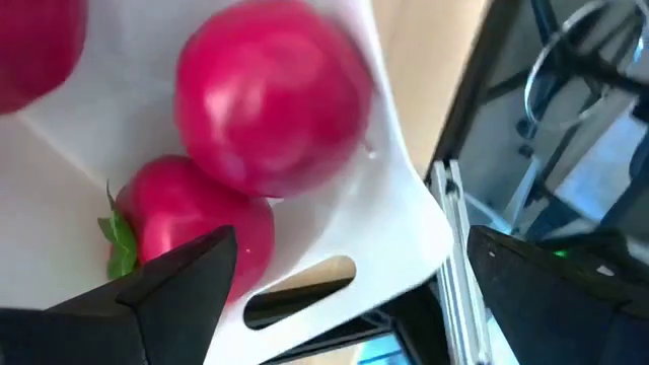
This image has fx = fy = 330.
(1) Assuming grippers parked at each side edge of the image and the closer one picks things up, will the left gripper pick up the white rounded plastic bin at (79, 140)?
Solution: Yes.
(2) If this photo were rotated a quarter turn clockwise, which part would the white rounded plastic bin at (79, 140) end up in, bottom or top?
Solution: Top.
